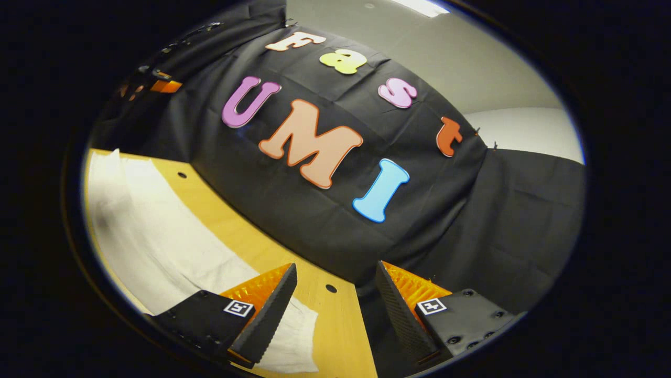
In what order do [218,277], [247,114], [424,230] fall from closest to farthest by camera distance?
[218,277]
[247,114]
[424,230]

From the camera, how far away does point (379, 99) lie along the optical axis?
0.657 meters

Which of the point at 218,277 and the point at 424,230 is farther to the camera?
the point at 424,230

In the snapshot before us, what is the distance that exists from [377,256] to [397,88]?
0.959 meters

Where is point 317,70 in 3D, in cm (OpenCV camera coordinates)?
(-9.0, -68.1, 60.8)

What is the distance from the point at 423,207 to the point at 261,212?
786mm

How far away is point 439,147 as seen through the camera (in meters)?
0.751

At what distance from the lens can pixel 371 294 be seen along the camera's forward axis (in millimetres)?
696

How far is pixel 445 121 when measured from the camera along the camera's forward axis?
73.7 cm

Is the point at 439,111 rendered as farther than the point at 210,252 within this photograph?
Yes

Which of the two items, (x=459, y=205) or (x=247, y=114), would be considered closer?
(x=247, y=114)

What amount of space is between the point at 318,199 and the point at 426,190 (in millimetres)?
546

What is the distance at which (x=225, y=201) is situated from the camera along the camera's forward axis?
0.702 meters

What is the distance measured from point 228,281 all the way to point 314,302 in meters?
0.291

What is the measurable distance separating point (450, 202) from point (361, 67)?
0.961m

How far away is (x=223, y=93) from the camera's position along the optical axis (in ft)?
1.939

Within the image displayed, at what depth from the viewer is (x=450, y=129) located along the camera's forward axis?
754mm

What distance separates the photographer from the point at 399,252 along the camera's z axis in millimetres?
782

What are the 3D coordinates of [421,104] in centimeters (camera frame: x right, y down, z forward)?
(44.7, -52.8, 68.9)

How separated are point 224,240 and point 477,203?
4.245ft

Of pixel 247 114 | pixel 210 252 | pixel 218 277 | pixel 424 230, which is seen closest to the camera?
pixel 218 277

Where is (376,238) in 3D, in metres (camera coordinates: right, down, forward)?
(0.181, 0.231, 0.716)

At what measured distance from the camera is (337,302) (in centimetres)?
50.4
